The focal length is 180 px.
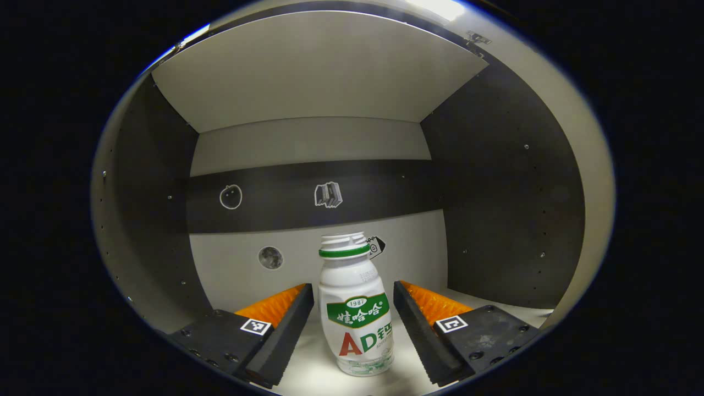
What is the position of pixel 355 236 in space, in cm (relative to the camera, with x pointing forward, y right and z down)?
(12.1, 0.3, 2.8)

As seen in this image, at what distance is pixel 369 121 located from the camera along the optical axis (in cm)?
32.4

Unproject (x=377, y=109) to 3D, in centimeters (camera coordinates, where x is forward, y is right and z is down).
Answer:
(29.7, 5.2, -20.4)

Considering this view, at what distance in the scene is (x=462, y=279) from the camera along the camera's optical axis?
26.9 centimetres

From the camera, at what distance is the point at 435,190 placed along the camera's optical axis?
0.328 m

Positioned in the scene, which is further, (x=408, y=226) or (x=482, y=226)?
(x=408, y=226)

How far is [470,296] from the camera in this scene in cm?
23.6

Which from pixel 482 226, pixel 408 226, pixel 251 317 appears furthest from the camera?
pixel 408 226

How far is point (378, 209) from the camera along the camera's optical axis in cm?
29.7

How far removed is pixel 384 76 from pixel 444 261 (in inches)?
16.15

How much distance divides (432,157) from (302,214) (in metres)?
0.292

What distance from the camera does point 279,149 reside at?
0.902 feet

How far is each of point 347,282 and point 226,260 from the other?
9.80 inches

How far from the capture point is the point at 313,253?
10.49 inches

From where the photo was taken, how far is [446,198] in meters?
0.316

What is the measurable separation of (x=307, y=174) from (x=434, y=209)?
252 millimetres

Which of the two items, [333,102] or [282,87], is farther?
[333,102]

